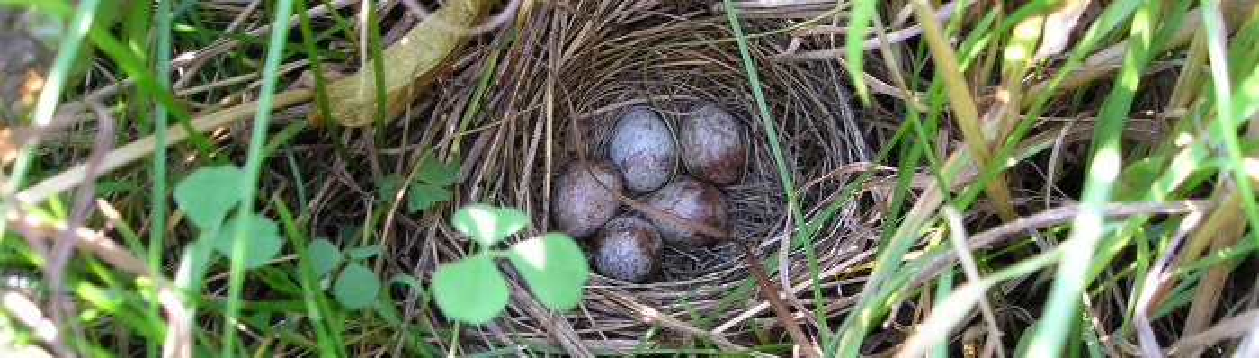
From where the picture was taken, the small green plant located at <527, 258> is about 344 millimetres away.
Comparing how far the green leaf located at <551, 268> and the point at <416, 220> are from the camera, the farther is the point at <416, 220>.
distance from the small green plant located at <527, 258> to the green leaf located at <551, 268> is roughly 6 millimetres
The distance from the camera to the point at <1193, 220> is 381 millimetres.
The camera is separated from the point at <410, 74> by 480 millimetres.
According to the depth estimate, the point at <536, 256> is 344 millimetres from the camera.
